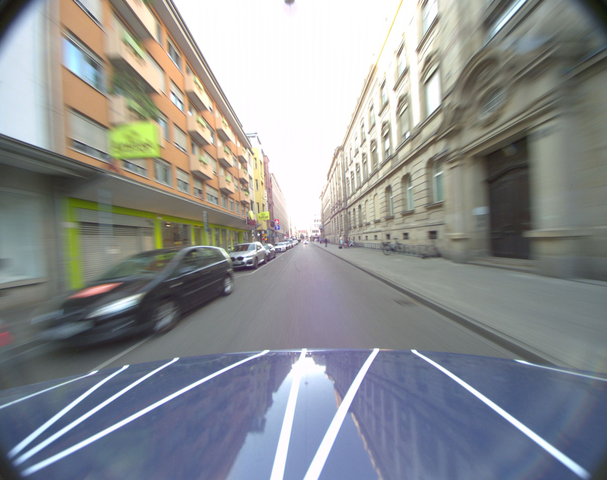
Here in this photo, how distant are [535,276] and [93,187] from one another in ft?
44.9

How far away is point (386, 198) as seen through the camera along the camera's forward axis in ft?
64.9

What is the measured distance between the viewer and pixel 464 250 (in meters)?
8.72

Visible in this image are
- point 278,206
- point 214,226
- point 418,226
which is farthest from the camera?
point 278,206

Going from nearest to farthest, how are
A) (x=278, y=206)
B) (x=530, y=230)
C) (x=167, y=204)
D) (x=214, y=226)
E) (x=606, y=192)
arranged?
(x=606, y=192), (x=530, y=230), (x=167, y=204), (x=214, y=226), (x=278, y=206)

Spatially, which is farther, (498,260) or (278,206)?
(278,206)

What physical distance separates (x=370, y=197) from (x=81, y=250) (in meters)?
23.3

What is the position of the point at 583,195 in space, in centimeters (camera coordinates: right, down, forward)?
(690, -115, 527)

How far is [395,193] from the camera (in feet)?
57.6

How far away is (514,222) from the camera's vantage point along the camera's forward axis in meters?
7.45

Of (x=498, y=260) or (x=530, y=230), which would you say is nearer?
(x=530, y=230)

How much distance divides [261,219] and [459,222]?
2438 cm

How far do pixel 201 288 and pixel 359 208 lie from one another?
27.3 m

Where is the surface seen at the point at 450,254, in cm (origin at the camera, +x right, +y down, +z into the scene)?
(697, 59, 1019)

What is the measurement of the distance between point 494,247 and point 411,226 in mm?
6917

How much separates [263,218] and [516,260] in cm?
2609

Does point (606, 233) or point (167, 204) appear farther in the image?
point (167, 204)

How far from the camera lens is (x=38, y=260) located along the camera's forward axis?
246 inches

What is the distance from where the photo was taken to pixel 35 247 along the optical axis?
6.30 m

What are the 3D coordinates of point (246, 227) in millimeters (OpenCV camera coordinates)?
(-7118, -1768, 25838)

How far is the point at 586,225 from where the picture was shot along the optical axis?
526 centimetres

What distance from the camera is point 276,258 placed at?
2052 centimetres

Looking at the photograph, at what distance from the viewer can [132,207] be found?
9.24 m
